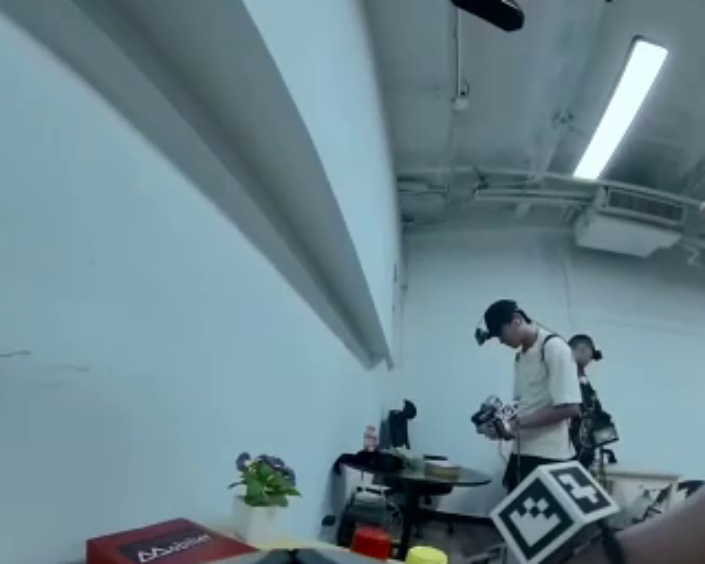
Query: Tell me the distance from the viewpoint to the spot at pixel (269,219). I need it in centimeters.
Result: 86.1 cm
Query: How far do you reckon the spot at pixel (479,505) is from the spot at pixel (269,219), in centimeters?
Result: 330.2 cm
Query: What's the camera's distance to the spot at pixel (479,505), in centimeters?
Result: 273.3 cm
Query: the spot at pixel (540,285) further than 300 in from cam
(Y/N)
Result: N
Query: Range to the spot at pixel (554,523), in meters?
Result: 0.207 m
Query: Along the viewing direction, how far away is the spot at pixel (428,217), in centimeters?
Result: 376.2 cm
